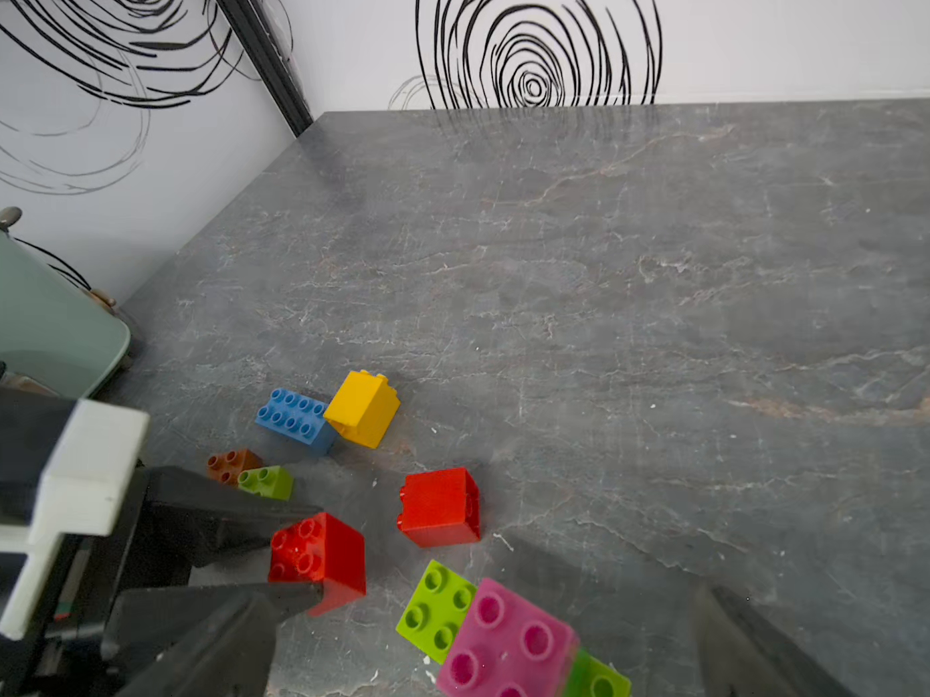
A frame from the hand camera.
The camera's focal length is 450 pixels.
**Identify which of the yellow brick @ (358, 414) and the pink brick @ (506, 667) is farther from the gripper's fingertips.**
yellow brick

**Compare the long lime green brick @ (435, 615) and the small lime green brick @ (269, 481): which one is farther from the gripper's fingertips?**
small lime green brick

**Tell me: right or left, which direction moves the gripper toward the blue brick @ (292, 417)?**
left

